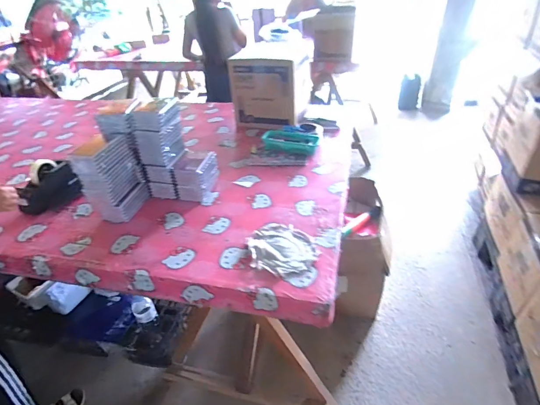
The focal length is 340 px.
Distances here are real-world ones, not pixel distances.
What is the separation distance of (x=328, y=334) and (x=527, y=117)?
146.0cm

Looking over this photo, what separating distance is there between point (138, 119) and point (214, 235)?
0.438 m

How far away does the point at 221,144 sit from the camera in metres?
1.523

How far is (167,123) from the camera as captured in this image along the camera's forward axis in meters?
1.089

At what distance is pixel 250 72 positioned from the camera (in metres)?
1.534

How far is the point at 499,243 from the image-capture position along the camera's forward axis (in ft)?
6.265

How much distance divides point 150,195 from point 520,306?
164.7cm

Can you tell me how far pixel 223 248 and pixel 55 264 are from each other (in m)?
0.472

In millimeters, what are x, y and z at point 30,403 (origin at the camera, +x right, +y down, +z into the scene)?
(-954, 804, 1360)

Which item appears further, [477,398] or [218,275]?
[477,398]

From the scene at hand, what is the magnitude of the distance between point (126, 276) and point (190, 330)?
26.46 inches

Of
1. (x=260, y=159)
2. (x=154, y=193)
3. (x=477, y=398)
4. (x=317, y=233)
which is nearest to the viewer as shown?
(x=317, y=233)

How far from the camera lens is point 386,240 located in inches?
64.51

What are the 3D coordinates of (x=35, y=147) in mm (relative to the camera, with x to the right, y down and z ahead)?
(-1205, -282, 1749)

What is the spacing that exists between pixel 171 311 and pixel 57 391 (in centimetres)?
75.4

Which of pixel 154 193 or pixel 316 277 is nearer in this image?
pixel 316 277

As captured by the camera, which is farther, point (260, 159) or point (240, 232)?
point (260, 159)

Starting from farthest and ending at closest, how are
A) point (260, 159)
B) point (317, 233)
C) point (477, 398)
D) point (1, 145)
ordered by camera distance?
point (1, 145) > point (477, 398) > point (260, 159) > point (317, 233)

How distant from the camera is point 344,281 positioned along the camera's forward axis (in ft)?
5.604

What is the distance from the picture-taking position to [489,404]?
4.876 feet

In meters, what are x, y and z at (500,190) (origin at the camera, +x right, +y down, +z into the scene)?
(1.404, -0.071, 2.077)

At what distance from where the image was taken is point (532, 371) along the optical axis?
4.282 ft

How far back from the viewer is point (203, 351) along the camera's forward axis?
68.44 inches
